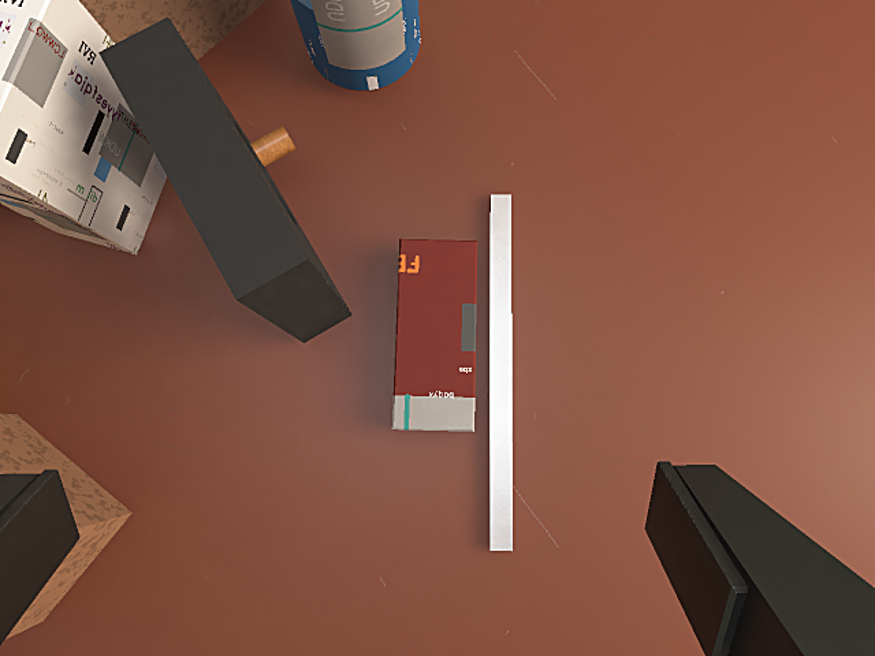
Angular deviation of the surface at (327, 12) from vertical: 0 deg
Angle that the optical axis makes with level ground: 80 deg
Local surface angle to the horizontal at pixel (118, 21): 90 deg
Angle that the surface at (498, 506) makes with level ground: 0 deg
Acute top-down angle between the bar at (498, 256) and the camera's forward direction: 1 deg
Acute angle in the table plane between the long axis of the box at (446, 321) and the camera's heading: 1 deg
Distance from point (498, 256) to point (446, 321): 4.0 centimeters
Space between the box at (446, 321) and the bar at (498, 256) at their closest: 0.6 centimeters
